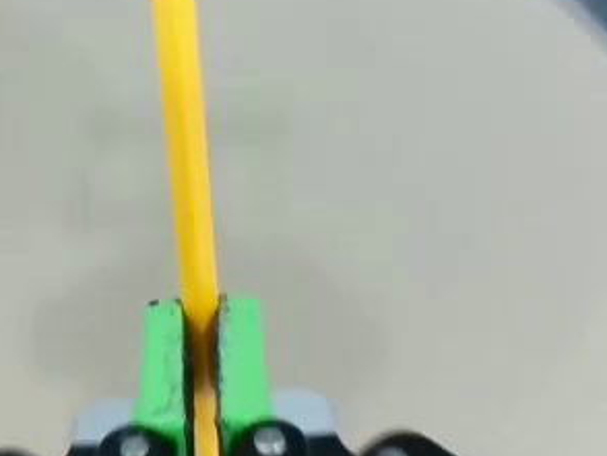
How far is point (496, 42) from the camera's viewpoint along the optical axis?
0.337 metres

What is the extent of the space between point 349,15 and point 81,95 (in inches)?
4.78

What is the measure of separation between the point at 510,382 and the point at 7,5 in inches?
11.24

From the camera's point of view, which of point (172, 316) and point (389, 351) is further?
point (389, 351)

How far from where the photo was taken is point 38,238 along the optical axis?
11.59 inches

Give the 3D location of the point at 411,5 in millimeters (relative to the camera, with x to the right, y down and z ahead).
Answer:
(51, -99, 326)

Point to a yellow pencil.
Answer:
(176,64)

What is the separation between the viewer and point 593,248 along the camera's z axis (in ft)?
1.161

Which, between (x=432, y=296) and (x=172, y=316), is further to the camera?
(x=432, y=296)

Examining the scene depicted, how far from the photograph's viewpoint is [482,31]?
33.4cm

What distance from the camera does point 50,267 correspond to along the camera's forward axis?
296 millimetres

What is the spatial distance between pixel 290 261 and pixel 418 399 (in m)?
0.089

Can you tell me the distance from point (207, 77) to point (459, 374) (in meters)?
0.176

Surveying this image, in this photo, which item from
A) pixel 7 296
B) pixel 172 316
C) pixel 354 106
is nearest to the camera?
pixel 172 316

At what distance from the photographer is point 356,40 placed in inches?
12.63

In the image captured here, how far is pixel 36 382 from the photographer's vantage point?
11.69 inches

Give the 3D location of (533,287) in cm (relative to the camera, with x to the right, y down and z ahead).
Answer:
(11.0, 2.9, 34.7)

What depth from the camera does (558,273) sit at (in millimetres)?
350
